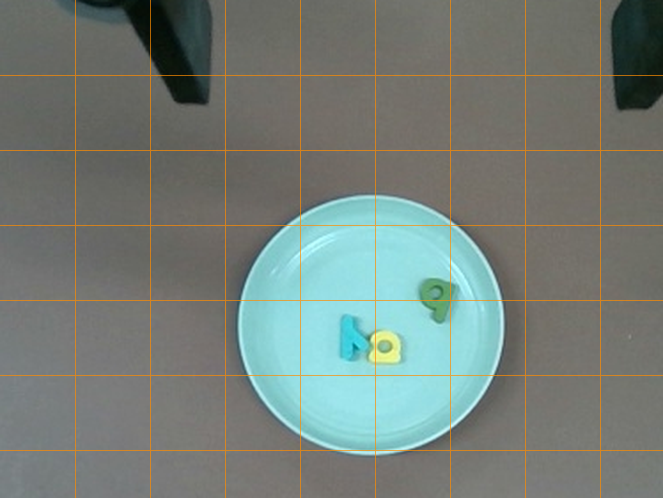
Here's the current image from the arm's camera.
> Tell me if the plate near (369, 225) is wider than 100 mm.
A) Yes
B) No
A) Yes
